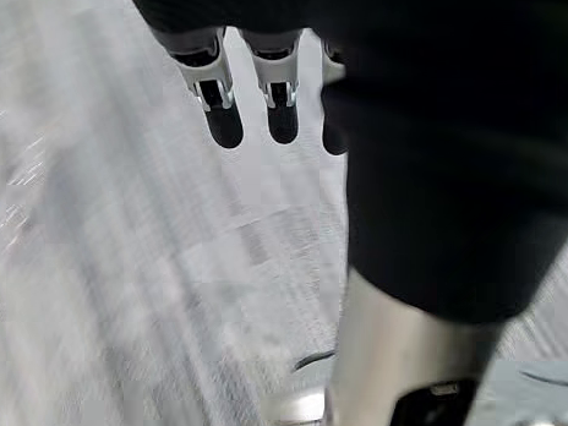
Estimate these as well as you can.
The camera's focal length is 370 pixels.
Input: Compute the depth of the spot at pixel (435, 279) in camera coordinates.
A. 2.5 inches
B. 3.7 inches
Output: A. 2.5 inches
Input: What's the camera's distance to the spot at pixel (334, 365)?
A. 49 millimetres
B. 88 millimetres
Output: B. 88 millimetres
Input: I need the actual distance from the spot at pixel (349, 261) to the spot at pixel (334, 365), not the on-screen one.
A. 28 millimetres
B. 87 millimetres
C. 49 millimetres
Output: A. 28 millimetres
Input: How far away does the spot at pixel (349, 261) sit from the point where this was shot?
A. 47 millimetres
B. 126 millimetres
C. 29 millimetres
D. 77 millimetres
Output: D. 77 millimetres
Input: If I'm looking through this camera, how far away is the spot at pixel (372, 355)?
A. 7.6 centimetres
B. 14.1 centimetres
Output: A. 7.6 centimetres
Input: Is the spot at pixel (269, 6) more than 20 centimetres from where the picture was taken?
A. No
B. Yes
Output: A. No
